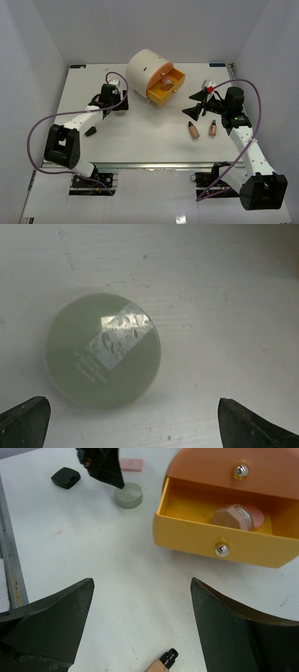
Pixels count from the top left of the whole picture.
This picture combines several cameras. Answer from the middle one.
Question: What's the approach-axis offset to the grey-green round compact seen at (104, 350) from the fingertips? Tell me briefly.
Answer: Roughly 5.6cm.

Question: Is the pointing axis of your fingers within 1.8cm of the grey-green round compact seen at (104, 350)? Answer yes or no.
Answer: No.

